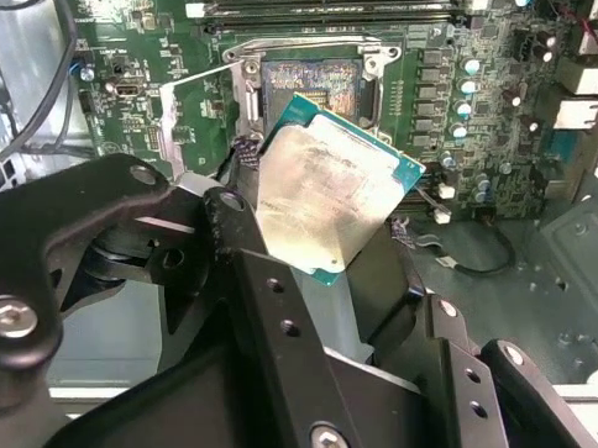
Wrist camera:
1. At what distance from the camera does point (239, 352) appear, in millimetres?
77mm
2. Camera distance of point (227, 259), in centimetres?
9.1cm
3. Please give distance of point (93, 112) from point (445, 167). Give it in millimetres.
226mm
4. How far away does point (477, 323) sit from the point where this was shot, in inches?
10.9in
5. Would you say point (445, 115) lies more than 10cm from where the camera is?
yes
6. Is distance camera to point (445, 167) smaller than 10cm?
no
